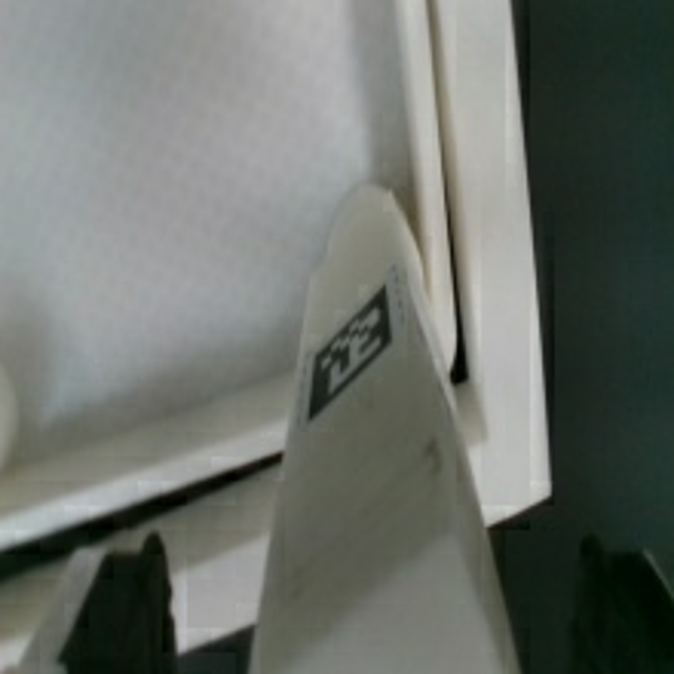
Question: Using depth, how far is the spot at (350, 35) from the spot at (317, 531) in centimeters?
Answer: 12.1 cm

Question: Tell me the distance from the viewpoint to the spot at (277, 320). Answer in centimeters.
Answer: 19.3 cm

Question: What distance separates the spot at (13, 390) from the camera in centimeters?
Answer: 19.8 cm

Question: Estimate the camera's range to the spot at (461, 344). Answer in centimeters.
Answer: 18.4 cm

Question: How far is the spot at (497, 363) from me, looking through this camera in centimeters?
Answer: 16.9 cm

